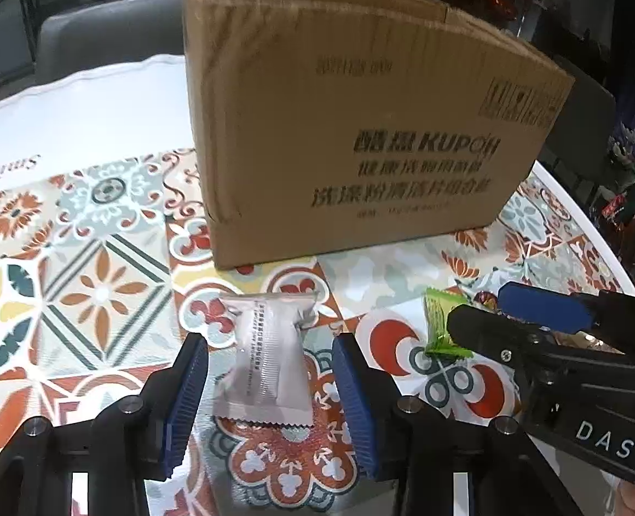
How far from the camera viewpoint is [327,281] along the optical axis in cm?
20.4

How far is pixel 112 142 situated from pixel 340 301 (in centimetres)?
25.6

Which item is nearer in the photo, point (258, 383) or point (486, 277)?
point (258, 383)

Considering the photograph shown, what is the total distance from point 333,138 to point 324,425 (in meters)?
0.134

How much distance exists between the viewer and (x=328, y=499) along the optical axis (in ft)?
0.418

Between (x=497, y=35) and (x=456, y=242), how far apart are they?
17.4 cm

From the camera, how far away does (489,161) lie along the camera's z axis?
188 millimetres

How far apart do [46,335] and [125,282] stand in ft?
0.201

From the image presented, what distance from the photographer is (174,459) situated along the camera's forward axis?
0.193 feet

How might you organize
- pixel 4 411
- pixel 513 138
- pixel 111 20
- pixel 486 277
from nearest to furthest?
pixel 4 411 → pixel 513 138 → pixel 486 277 → pixel 111 20

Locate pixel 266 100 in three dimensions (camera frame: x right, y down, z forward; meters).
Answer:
(-0.017, -0.058, 0.114)

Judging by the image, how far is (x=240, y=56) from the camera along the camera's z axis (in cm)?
9.6

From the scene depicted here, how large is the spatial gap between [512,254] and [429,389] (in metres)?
0.150

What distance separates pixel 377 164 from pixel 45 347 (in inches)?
8.24

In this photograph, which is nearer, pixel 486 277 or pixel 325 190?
pixel 325 190

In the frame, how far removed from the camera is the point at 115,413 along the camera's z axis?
59 millimetres

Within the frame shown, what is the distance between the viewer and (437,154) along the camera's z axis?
16.8 cm

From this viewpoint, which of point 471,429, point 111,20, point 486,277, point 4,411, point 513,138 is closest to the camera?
point 471,429

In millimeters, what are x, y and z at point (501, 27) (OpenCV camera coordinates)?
(1570, -1815, 1934)

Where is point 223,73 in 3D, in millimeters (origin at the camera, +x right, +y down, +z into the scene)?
(-30, -64, 99)

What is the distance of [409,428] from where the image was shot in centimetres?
7.0

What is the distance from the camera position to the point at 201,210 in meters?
0.224

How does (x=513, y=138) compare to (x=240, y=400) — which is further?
(x=513, y=138)
